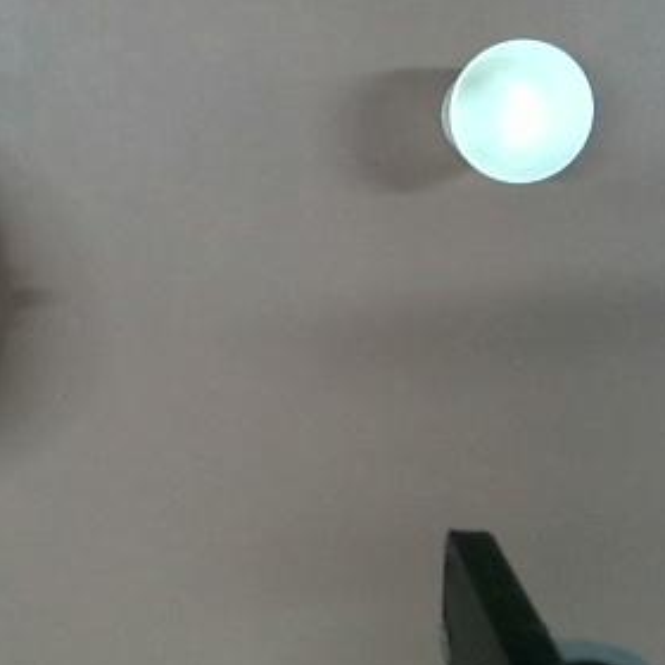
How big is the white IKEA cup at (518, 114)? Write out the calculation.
Physical size ≈ 7.9 cm
Opposite edges: (470, 163), (574, 59)
Apparent size = √((574 - 470)² + (163 - 59)²) = 147 px
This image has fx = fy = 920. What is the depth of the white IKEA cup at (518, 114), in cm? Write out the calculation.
Distance = focal length · physical size / apparent size = 920 · 7.9 / 147 = 49.4 cm
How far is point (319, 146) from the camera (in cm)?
58.7
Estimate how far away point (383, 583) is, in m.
0.618
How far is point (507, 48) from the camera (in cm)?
50.1
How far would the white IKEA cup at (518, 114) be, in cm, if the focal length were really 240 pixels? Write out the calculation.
Distance = focal length · physical size / apparent size = 240 · 7.9 / 147 = 12.9 cm
